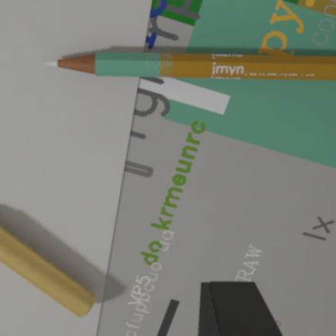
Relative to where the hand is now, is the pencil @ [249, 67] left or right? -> right
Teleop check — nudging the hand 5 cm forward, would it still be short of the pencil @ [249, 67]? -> yep
